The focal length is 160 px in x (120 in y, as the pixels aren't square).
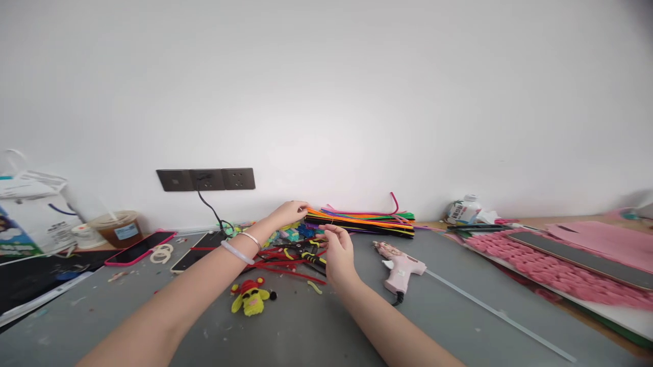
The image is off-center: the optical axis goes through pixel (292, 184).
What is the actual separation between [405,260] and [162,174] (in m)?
0.65

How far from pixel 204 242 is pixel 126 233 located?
0.21 meters

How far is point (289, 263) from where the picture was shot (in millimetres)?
359

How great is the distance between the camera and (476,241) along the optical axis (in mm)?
395

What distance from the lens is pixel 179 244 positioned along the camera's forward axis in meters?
0.46

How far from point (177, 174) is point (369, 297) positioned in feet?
1.76

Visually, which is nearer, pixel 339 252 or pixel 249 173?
pixel 339 252

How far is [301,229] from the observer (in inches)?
17.95

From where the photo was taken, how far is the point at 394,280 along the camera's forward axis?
0.29 meters

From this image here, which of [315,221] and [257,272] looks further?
[315,221]

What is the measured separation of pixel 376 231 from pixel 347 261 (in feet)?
0.72

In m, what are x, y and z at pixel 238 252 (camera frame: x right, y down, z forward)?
(-0.086, 0.143, 0.253)

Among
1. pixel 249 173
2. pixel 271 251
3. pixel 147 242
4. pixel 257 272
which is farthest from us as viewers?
pixel 147 242

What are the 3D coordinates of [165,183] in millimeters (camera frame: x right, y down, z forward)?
(-351, -4, 442)

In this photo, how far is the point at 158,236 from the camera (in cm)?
52.6

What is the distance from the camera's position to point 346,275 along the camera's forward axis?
0.24 metres

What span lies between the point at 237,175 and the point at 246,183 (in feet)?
0.14

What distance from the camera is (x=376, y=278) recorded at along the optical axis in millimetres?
324

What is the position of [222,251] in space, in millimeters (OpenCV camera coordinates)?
(-107, 137, 243)

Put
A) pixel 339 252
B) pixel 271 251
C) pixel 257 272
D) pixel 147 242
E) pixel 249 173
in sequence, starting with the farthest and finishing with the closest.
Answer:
1. pixel 147 242
2. pixel 249 173
3. pixel 271 251
4. pixel 257 272
5. pixel 339 252

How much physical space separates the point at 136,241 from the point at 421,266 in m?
0.77

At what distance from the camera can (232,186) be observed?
461 mm
